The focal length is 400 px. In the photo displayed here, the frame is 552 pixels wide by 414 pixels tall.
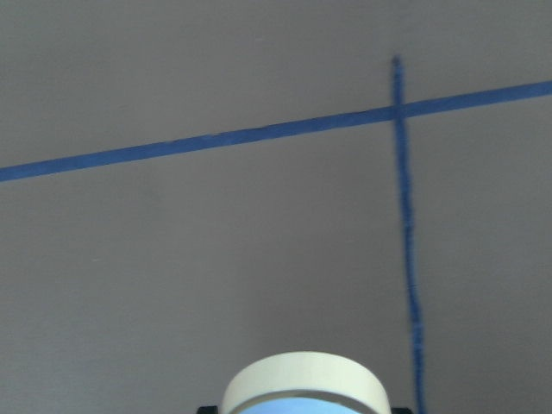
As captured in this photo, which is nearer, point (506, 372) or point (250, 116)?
point (250, 116)

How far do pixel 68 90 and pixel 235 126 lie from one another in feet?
0.394

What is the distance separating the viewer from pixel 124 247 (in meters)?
0.301

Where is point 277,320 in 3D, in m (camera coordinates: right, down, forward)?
(0.001, 0.086, 0.311)

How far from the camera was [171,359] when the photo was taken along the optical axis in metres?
0.315

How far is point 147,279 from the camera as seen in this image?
30.5 cm

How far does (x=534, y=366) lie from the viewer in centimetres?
31.9

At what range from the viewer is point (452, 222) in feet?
0.990

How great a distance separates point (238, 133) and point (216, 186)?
4.2 centimetres

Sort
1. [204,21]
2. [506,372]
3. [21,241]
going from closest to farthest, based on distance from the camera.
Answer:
[204,21], [21,241], [506,372]

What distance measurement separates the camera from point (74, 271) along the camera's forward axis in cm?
30.3

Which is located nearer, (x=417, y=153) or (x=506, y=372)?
(x=417, y=153)

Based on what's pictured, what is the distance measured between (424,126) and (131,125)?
0.694 feet

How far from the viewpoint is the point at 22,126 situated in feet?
0.941

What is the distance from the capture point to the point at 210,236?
0.987 feet

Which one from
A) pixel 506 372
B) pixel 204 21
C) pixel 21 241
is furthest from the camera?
pixel 506 372

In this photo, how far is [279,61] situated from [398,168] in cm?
11.6

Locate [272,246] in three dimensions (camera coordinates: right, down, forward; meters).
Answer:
(-0.003, 0.028, 0.303)

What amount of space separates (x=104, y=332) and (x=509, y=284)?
0.315 meters

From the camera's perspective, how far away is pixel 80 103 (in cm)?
28.5

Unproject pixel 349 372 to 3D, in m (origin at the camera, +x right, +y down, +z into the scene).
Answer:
(0.025, 0.056, 0.137)

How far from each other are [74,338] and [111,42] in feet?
0.732

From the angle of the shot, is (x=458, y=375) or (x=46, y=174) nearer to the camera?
(x=46, y=174)
